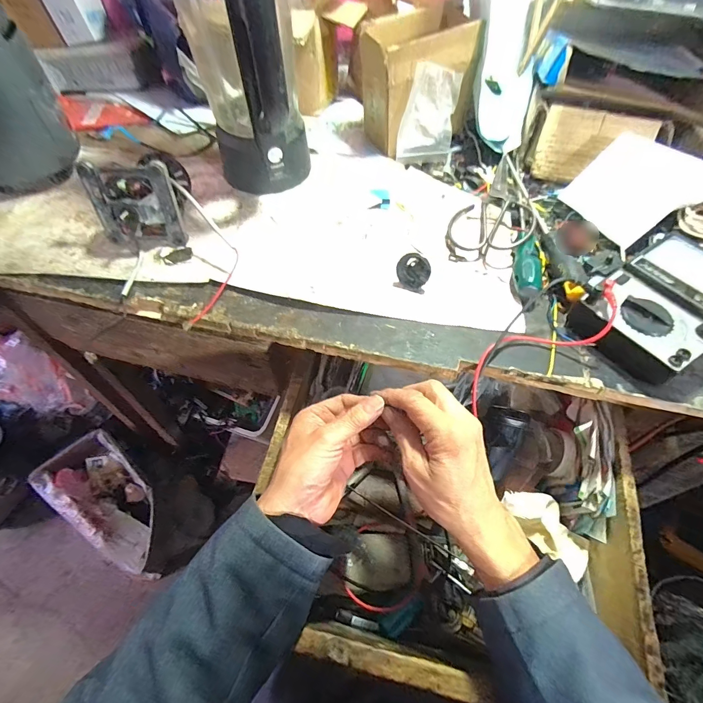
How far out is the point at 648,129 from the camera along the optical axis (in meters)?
0.47

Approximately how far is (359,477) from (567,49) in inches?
22.85

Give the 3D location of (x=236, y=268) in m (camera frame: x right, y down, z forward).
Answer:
(-0.133, -0.096, 0.423)

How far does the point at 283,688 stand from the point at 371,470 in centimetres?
27.8

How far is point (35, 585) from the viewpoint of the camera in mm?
917

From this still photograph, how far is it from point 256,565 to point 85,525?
822mm

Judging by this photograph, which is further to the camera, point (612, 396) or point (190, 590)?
point (612, 396)

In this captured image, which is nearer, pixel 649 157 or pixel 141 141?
pixel 649 157

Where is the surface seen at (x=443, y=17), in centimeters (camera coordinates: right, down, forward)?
(13.4, -48.6, 53.2)

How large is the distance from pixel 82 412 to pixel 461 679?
3.806 ft

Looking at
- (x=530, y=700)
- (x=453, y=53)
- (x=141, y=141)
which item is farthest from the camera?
(x=141, y=141)

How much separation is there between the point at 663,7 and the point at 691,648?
77.5 cm

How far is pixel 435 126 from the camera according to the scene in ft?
1.78

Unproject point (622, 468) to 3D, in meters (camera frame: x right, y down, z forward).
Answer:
(0.292, 0.126, 0.393)

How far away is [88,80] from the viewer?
714 millimetres

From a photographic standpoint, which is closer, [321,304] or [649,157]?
[321,304]

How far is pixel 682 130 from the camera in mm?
512

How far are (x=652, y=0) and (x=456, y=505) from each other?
548 millimetres

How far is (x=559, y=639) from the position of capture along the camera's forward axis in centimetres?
25.4

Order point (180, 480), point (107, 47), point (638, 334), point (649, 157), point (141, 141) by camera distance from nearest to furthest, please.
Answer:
point (638, 334)
point (649, 157)
point (141, 141)
point (107, 47)
point (180, 480)

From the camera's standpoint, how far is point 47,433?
1.05 meters

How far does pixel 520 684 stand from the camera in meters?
0.27

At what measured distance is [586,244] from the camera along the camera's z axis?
1.486ft
